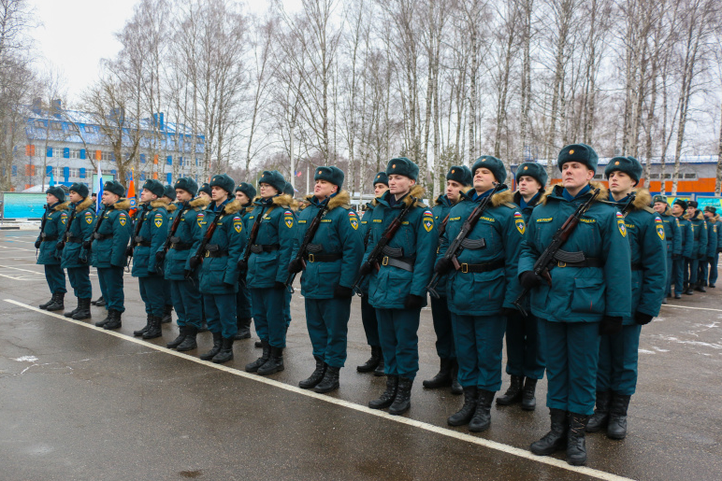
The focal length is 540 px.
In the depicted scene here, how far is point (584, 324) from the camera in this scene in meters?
3.70

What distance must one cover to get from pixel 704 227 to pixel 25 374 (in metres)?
13.4

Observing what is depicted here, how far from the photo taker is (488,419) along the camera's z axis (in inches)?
166

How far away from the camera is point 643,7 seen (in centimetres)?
1953

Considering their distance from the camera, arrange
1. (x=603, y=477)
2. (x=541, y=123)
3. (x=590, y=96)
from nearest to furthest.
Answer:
1. (x=603, y=477)
2. (x=590, y=96)
3. (x=541, y=123)

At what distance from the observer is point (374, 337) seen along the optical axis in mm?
5878

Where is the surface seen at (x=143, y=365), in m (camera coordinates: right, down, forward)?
(-2.35, 1.35, 5.82)

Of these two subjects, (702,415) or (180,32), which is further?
(180,32)

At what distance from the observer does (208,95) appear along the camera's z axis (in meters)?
28.8

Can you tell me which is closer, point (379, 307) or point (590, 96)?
point (379, 307)

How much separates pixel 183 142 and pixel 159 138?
136cm

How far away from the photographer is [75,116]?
183ft

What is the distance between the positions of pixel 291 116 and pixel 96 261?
23.0 m

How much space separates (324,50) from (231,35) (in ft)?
19.8

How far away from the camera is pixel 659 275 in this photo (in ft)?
13.6

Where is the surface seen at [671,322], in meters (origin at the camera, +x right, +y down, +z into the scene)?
(4.92, 1.30, 8.59)

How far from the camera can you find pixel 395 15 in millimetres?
24278

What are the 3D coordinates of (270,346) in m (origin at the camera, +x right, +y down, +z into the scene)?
(-0.96, 1.12, 5.70)

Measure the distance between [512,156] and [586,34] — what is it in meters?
26.4

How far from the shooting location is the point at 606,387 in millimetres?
4316

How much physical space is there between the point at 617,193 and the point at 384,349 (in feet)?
7.78

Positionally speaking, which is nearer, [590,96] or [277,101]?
[590,96]

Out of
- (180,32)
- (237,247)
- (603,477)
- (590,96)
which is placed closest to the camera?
(603,477)
